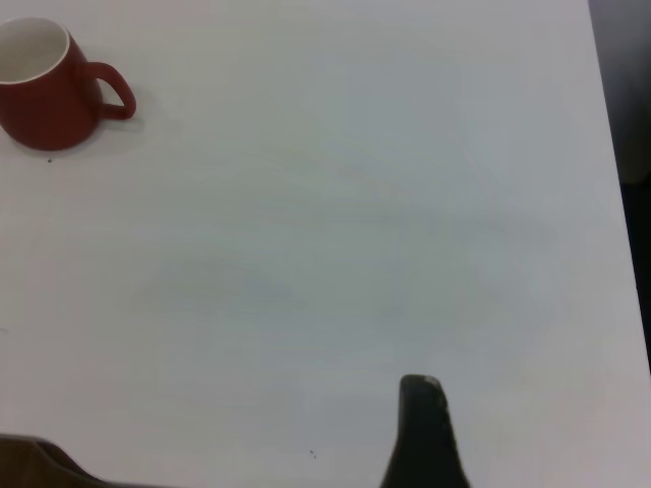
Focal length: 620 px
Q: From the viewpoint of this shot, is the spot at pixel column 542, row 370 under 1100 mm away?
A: yes
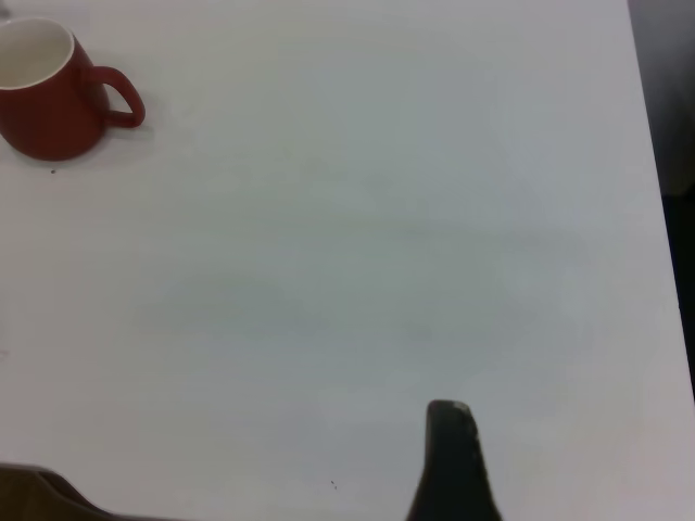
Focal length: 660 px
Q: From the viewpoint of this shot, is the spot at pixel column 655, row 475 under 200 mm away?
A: no
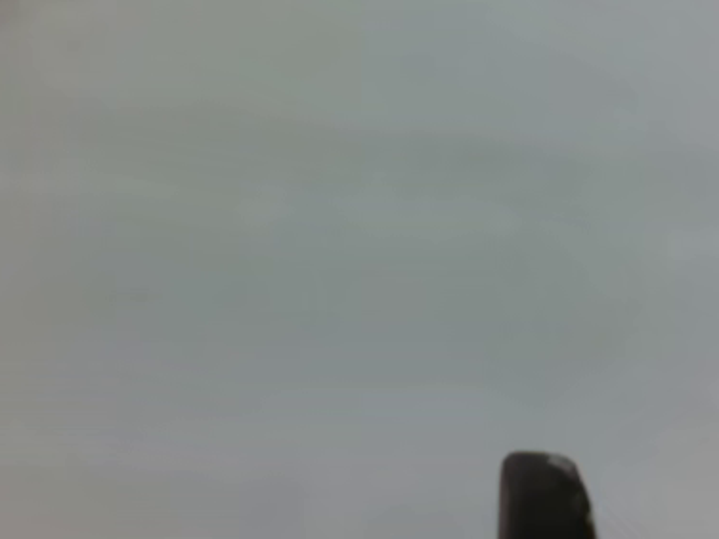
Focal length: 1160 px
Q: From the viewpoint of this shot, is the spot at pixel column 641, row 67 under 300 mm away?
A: no
